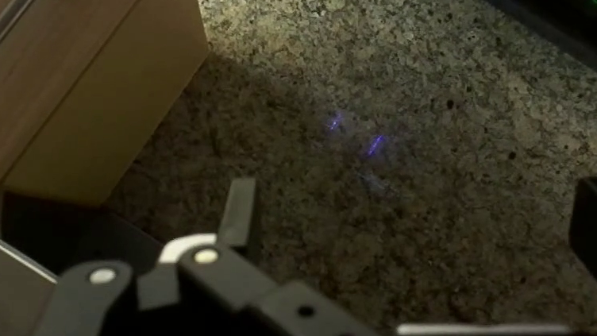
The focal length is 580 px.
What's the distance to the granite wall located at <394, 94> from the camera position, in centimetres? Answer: 76.0 centimetres
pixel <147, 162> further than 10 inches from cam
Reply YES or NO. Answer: YES
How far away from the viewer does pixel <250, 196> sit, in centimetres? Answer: 14.4 centimetres
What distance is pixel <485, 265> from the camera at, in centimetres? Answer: 74.6 centimetres
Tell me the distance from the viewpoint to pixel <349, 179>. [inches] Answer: 29.6 inches
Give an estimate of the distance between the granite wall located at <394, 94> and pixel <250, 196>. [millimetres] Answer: 640 millimetres
